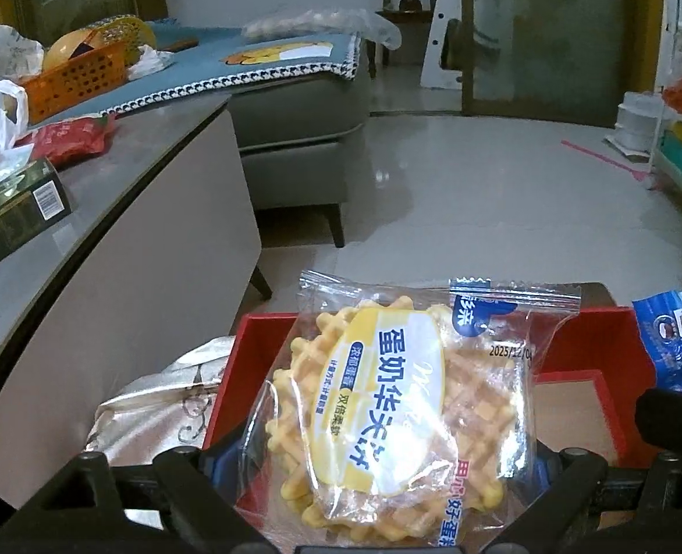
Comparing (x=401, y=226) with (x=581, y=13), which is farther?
(x=581, y=13)

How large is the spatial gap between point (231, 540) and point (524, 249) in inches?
36.67

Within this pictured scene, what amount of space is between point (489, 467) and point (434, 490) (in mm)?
16

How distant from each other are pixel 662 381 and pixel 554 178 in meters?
1.209

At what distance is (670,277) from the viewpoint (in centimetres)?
76.2

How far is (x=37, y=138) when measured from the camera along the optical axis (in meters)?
0.471

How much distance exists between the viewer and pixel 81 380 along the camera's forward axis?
30.1cm

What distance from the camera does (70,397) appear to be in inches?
11.20

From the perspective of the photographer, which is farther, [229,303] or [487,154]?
[487,154]

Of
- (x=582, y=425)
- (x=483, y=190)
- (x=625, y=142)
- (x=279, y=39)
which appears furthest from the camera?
(x=625, y=142)

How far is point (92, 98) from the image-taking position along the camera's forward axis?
817 mm

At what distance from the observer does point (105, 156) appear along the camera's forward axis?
18.37 inches

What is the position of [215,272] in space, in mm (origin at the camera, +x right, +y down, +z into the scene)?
(-174, -8, 583)

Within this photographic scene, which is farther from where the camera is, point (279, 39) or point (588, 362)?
point (279, 39)

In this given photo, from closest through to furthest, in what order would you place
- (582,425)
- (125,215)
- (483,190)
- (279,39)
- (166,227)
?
(582,425)
(125,215)
(166,227)
(279,39)
(483,190)

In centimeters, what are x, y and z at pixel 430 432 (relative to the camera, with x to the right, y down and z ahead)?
(2.4, 4.1, 10.8)

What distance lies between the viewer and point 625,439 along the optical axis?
0.243 metres

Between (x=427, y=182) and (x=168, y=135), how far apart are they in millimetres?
823

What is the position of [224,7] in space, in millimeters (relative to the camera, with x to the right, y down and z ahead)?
(-848, -1908, 2543)

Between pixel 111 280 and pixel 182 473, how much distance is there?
321 mm

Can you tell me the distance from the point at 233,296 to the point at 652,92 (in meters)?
1.637

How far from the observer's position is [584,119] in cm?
155.6

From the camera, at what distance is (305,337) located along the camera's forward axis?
140 mm
